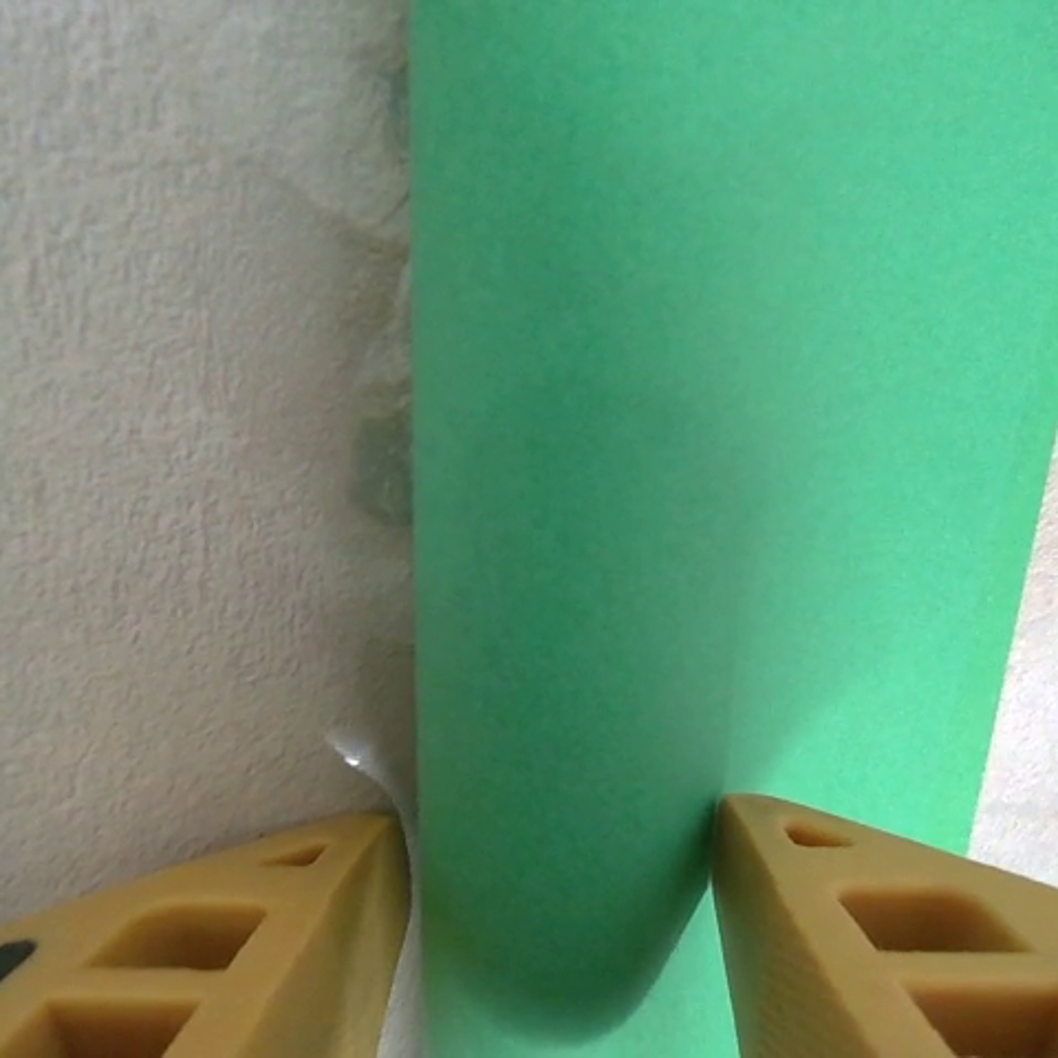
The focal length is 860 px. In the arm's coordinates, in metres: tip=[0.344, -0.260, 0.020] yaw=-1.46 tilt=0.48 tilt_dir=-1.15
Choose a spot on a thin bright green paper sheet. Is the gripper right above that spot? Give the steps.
Thin bright green paper sheet: at (754, 254)
Where the gripper would land: (545, 836)
Gap right in the image ≈ 0.019 m
Gap up in the image ≈ 0.061 m
Image right, in the arm's axes = (cos(yaw), sin(yaw)) = (cos(-1.46), sin(-1.46)) = (0.111, -0.994)
Image up, in the arm's axes = (-sin(yaw), cos(yaw)) = (0.994, 0.111)
Move = gap right × image right + gap up × image up = 0.019 × (0.111, -0.994) + 0.061 × (0.994, 0.111) = (0.063, -0.012) m
Target = tip + move = (0.344, -0.260) + (0.063, -0.012) = (0.407, -0.272) m
Distance to move = √(0.063² + (-0.012)²) = 0.064 m
Lined up (within 0.02 m)? 0.064 ≥ 0.02, so no
